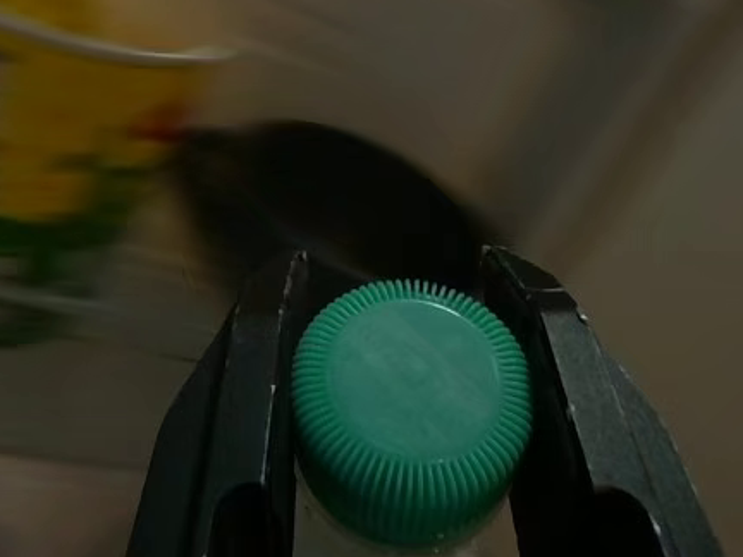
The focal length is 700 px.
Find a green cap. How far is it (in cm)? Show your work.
Position in the image: (413, 408)
Edge pixels: (400, 281), (426, 551)
Size in the image = √((426 - 400)² + (551 - 281)²) = 271 px
Actual size ≈ 3.1 cm
Depth = focal length · actual size / size in the image = 700 · 3.1 / 271 = 8.0 cm
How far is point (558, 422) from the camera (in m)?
0.074
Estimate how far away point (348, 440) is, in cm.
7.3
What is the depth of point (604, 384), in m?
0.077
